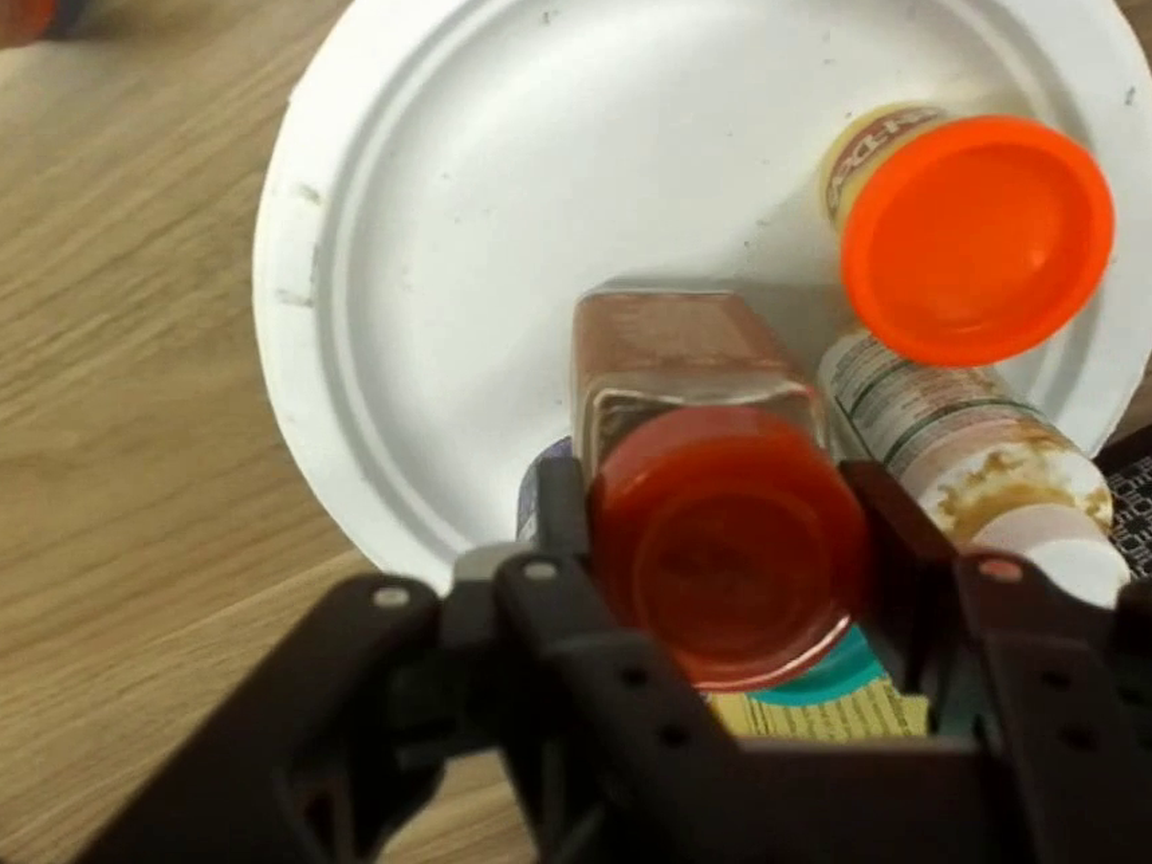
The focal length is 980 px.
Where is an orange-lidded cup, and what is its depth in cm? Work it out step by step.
Location: (971, 240)
Opposite edges: (835, 228), (1111, 252)
Apparent size = √((1111 − 835)² + (252 − 228)²) = 277 px
Real size ≈ 5.3 cm
Depth = focal length × real size ÷ apparent size = 980 × 5.3 ÷ 277 = 18.8 cm
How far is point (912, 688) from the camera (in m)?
0.139
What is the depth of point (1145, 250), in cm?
22.8
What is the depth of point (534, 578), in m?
0.123
